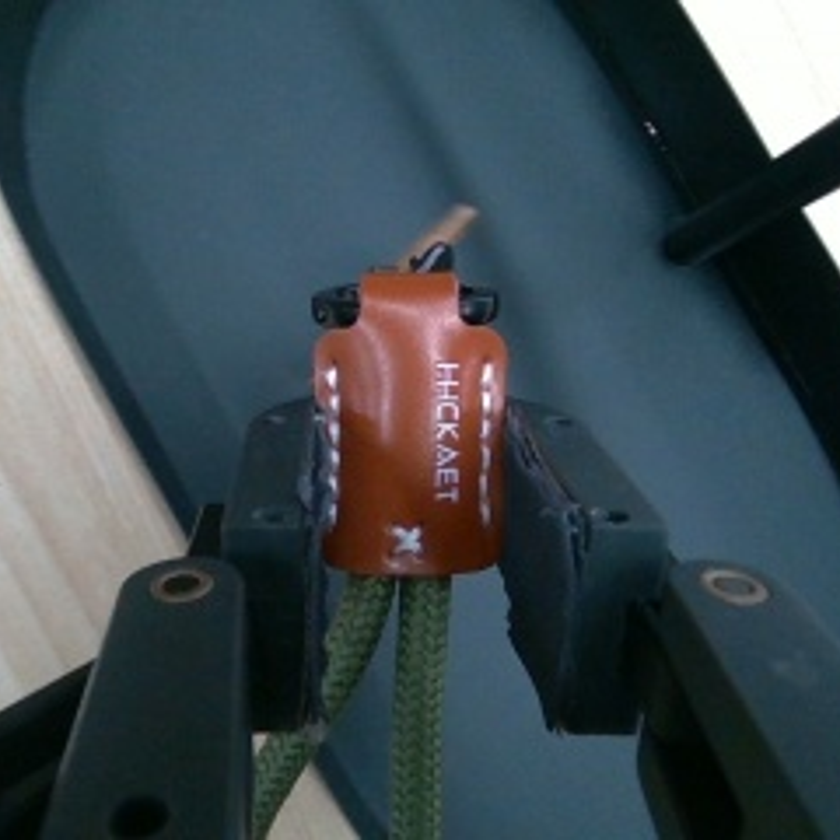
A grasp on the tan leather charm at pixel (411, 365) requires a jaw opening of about 2.1 cm.
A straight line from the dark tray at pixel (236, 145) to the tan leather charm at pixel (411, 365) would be 12.6 cm long.
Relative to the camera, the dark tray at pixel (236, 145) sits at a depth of 19.2 cm.
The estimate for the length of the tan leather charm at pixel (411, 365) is 3.6 cm.
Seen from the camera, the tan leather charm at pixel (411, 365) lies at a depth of 8.9 cm.
